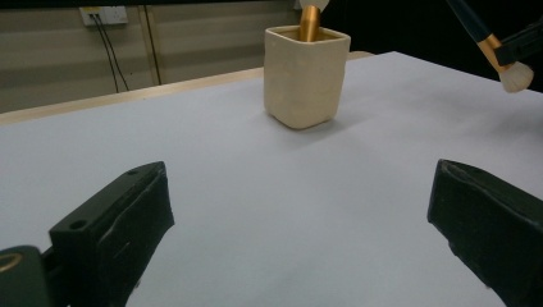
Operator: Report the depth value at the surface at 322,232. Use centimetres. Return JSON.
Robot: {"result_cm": 22.3}
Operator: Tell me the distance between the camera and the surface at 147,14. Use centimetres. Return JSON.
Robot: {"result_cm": 126.7}
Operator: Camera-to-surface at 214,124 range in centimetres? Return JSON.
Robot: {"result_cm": 35.6}
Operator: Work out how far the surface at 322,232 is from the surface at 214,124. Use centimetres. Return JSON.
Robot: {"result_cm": 20.2}
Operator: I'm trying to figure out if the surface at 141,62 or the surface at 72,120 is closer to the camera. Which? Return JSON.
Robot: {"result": "surface at 72,120"}
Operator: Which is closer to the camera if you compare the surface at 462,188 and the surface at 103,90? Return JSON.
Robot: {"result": "surface at 462,188"}
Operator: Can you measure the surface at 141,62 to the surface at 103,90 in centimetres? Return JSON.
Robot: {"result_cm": 22.2}
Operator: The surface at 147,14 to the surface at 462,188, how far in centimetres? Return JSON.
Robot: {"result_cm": 149.2}
